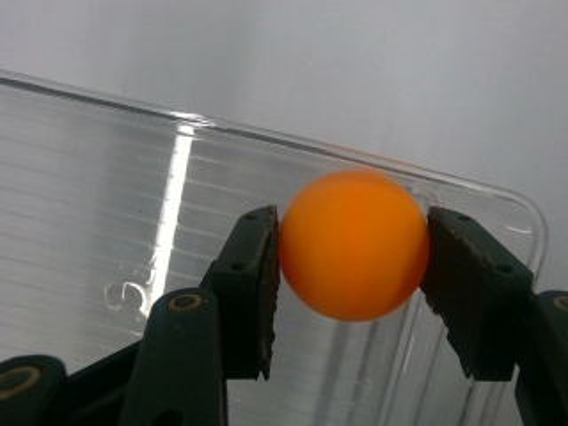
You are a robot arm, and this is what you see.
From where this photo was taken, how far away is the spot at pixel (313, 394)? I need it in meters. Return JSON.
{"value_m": 0.186}

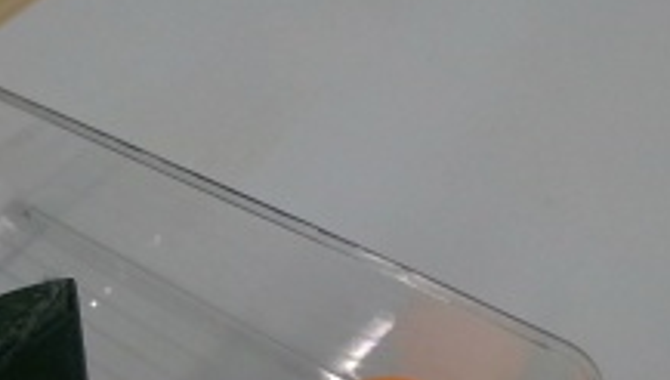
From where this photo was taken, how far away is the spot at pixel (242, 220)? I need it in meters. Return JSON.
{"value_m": 0.191}

